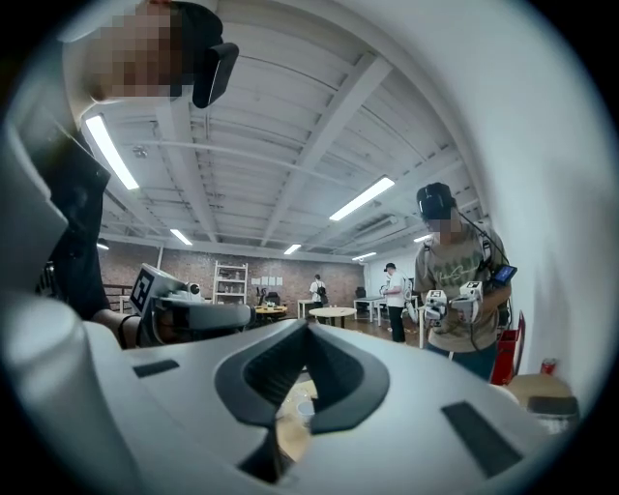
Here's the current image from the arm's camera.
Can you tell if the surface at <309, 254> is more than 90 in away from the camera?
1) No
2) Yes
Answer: 2
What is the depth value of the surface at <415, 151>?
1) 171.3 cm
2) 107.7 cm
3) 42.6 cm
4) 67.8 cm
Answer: 1
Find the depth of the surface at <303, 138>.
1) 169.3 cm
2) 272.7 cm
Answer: 1
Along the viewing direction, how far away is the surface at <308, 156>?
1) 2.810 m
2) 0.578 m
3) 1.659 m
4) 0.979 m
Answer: 3
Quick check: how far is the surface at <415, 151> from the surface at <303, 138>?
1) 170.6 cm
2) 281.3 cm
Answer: 1
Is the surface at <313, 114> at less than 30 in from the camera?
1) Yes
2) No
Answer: 2
